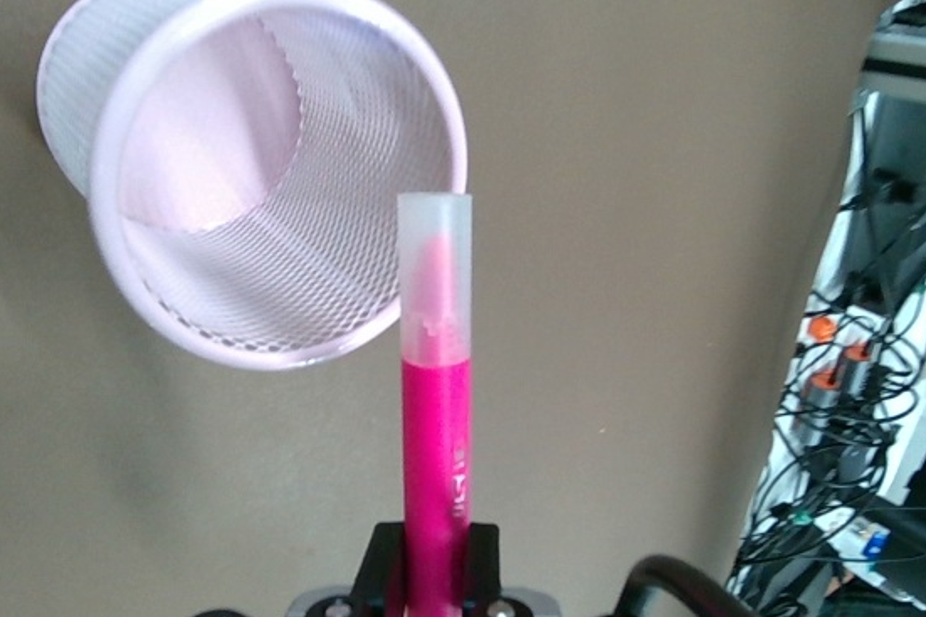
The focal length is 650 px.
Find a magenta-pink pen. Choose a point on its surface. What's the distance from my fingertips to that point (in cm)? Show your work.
Where the fingertips would meet: pixel (438, 564), depth ≈ 16.4 cm
Magenta-pink pen: pixel (434, 219), depth ≈ 12.7 cm
Ahead = object depth - fingertip depth = 12.7 - 16.4 = -3.7 cm
Right of the fingertips ≈ 0.2 cm
Down from the fingertips ≈ -8.1 cm
Total distance = √(ahead² + right² + down²) = √((-3.7)² + 0.2² + (-8.1)²) = 8.9 cm
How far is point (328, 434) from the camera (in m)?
0.314
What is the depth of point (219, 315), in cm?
17.2
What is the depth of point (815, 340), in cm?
72.4
